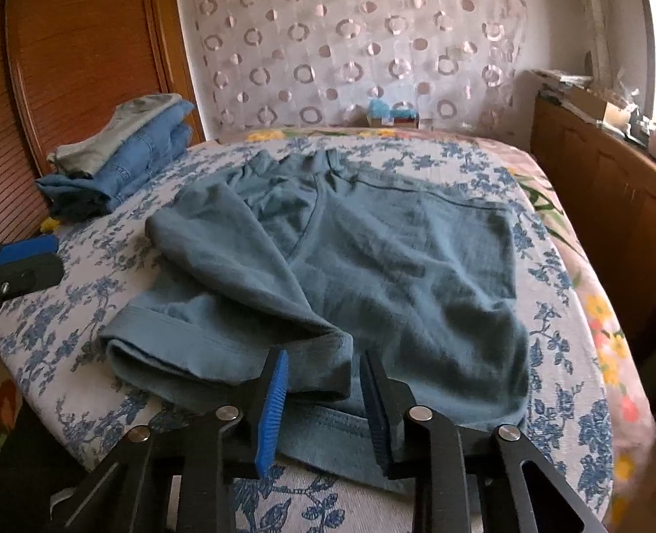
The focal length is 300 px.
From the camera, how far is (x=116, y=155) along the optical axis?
1.046 ft

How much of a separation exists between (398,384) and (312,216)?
169 millimetres

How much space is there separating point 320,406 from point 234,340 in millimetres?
59

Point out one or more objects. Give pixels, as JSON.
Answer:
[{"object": "flowered bed cover", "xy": [84, 321]}, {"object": "wooden wardrobe", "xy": [75, 61]}]

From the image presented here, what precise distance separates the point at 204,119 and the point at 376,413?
2437mm

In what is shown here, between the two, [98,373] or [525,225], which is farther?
[525,225]

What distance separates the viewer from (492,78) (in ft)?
4.72

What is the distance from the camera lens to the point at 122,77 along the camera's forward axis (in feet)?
2.51

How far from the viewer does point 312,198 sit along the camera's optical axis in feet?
0.84

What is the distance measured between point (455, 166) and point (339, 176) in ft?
0.51

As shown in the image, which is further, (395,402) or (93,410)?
(93,410)

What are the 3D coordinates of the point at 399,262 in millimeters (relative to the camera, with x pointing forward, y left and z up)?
(186, -44, 3)

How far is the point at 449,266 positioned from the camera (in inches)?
7.11

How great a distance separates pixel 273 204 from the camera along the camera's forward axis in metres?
0.26

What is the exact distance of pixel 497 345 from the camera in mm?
132

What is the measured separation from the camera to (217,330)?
159 millimetres

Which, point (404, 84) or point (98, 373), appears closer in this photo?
point (98, 373)

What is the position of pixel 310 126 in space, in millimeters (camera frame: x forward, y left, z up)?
(1948, 115, 974)
